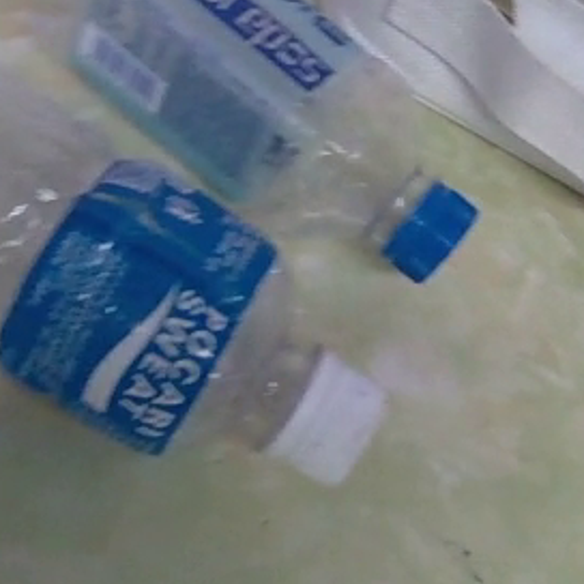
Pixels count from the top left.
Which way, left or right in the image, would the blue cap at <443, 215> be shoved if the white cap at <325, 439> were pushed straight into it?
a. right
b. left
a. right

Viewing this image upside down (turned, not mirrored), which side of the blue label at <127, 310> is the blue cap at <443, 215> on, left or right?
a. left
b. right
a. left

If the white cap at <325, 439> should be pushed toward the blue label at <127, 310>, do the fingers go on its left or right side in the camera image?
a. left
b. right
b. right

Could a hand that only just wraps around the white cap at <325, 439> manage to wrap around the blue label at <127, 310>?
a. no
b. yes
a. no

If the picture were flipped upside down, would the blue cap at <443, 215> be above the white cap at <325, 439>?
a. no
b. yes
a. no

